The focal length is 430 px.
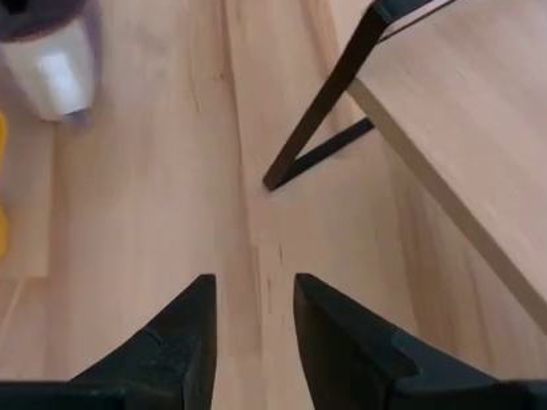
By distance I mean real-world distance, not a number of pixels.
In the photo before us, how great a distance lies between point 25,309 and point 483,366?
0.316 metres

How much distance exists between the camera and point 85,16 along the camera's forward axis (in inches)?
9.26

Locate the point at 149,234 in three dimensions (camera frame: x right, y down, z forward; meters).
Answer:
(-0.088, 0.021, 0.294)

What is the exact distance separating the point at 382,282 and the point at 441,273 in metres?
0.047

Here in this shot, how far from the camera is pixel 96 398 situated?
0.106ft

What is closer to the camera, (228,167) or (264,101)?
(228,167)

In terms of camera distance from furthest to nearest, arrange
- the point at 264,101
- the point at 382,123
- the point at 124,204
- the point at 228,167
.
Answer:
the point at 264,101 > the point at 228,167 > the point at 124,204 > the point at 382,123

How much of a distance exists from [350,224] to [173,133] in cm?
15.0

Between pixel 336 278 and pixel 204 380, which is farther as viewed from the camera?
pixel 336 278

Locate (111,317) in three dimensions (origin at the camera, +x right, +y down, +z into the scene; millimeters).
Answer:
(-107, 74, 270)

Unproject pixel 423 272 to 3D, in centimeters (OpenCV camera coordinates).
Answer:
(11.0, 5.0, 33.3)

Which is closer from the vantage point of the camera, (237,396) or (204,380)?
(204,380)

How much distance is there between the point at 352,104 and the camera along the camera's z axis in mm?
368

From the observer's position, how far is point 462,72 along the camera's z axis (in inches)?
8.00

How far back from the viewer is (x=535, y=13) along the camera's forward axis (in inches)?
8.82

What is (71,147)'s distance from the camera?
0.990ft

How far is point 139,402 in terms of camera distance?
0.036 metres

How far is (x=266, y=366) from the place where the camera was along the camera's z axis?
0.284 m

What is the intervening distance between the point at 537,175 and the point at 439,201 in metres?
0.042

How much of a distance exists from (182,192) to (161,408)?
27.3 cm

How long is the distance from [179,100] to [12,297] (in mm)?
187

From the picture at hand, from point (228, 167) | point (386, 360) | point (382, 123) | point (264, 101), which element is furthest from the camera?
point (264, 101)

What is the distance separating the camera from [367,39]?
172mm
